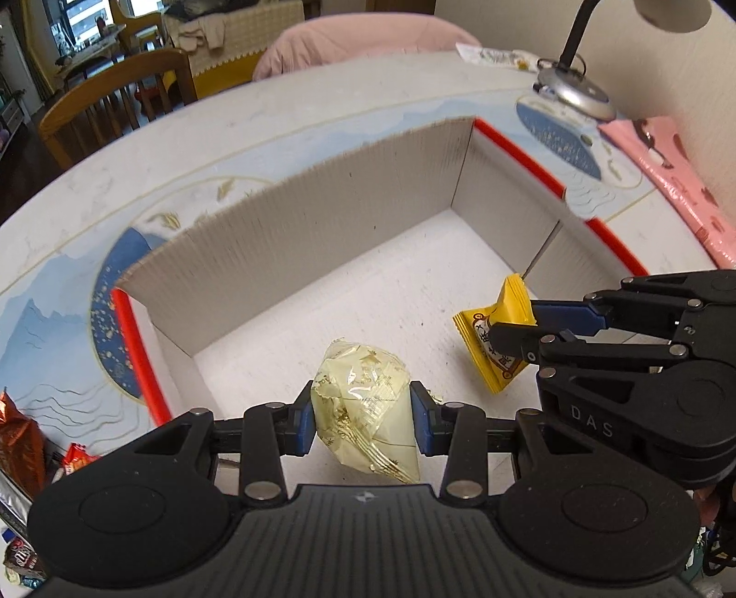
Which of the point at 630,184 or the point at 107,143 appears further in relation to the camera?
the point at 107,143

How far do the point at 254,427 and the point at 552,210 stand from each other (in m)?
0.232

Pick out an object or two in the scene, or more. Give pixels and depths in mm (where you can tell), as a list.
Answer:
- open cardboard box [299, 221]: 217 mm
- pale yellow crinkly snack packet [364, 410]: 126 mm
- pink packet [676, 180]
- desk lamp [580, 88]: 466 mm

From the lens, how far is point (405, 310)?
269mm

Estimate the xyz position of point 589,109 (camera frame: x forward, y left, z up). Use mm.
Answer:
(457, -415, 364)

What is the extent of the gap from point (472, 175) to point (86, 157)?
97.2 cm

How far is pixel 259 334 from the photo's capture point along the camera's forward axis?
0.837 feet

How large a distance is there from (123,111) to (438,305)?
0.944m

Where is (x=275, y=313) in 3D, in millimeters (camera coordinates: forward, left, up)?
(264, 69, -5)

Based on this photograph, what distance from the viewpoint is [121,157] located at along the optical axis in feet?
1.207

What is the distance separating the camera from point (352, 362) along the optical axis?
138mm

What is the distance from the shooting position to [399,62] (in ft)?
1.614

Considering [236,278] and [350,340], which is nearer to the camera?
[236,278]

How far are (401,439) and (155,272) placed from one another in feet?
0.507

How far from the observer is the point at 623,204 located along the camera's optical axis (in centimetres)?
35.4

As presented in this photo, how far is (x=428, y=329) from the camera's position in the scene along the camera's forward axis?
26.2 centimetres

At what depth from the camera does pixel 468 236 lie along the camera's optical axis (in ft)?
1.002

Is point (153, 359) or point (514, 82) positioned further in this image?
point (514, 82)
